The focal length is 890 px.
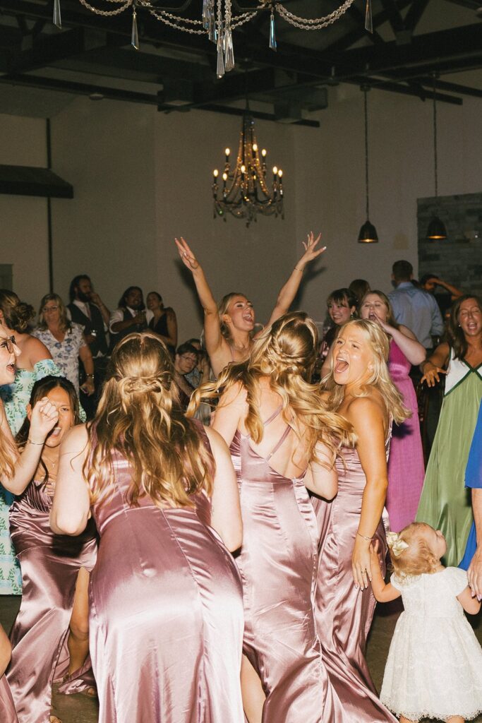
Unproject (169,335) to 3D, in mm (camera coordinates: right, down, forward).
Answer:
(-750, -268, 9312)

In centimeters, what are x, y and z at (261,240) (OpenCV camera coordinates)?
(26, -153, 1129)

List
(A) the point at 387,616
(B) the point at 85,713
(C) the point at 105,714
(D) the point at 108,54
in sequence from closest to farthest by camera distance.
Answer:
(C) the point at 105,714 < (B) the point at 85,713 < (A) the point at 387,616 < (D) the point at 108,54

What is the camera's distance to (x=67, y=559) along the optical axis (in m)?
2.98

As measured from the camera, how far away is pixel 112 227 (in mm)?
10742

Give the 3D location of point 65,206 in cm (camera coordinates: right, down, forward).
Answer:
(-225, -199, 1147)

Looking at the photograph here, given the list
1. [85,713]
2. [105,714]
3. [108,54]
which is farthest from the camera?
[108,54]

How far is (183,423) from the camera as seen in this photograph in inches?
82.1

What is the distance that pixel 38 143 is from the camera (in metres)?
11.6

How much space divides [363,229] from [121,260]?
2.89 metres

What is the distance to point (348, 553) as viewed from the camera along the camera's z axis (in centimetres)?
282

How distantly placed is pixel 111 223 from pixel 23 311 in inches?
269

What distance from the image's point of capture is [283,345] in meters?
2.56

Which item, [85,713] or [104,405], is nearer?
[104,405]

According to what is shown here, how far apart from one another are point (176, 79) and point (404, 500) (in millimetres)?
6260

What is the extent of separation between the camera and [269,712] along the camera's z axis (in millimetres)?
2457

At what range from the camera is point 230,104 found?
10859 millimetres

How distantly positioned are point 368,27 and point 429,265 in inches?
292

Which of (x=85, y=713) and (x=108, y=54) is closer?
(x=85, y=713)

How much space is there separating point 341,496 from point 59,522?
3.66 feet

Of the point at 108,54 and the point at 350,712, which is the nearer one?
the point at 350,712

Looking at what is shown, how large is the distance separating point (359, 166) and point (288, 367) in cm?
903

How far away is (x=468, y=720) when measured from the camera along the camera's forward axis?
2.91 m
